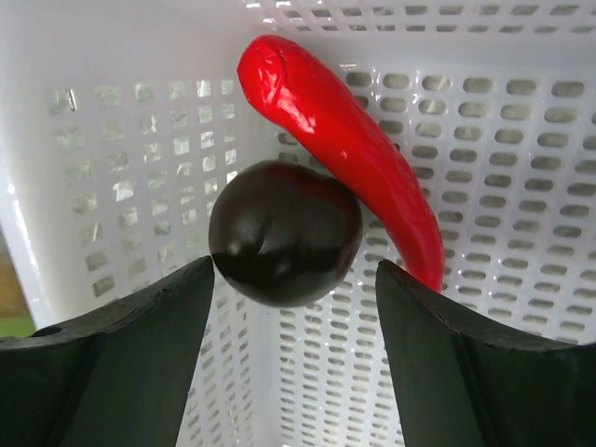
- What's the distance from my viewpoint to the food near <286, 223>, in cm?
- 13.4cm
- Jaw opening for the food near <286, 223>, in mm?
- 61mm
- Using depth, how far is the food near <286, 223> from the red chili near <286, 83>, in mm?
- 51mm
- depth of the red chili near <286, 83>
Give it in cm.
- 13.4cm
